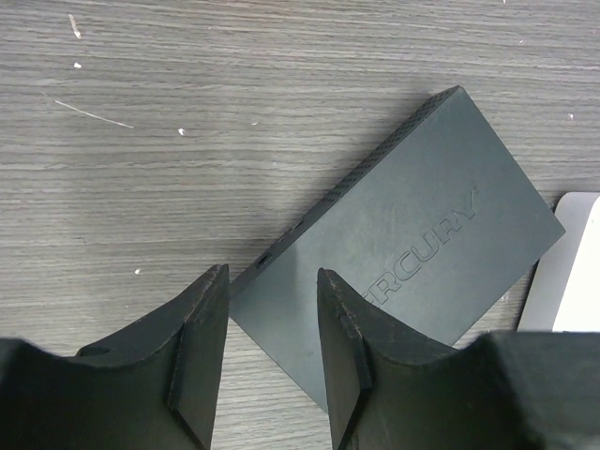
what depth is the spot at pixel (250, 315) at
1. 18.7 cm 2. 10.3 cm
1.

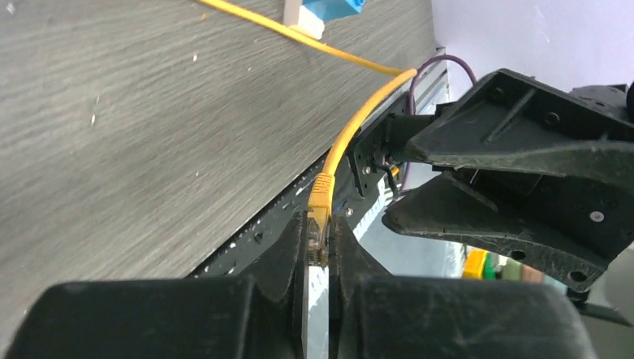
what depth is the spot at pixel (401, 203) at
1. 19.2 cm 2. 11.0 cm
1.

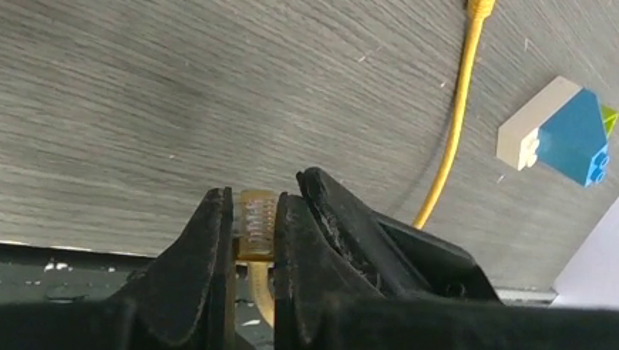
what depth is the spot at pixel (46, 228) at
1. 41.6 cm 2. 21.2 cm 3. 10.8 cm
2.

